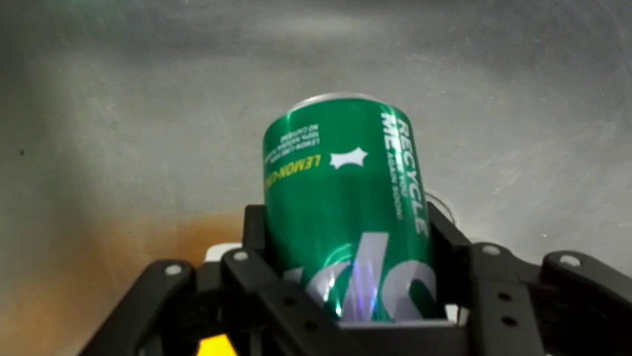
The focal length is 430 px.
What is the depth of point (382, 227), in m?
0.127
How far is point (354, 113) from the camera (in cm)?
14.1
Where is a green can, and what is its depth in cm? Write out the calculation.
Pixel: (343, 186)
Opposite edges: (265, 220), (425, 199)
Apparent size = sqrt((425 - 265)^2 + (220 - 199)^2) = 161 px
Real size ≈ 5.3 cm
Depth = focal length * real size / apparent size = 430 * 5.3 / 161 = 14.2 cm
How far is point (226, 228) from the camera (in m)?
0.281
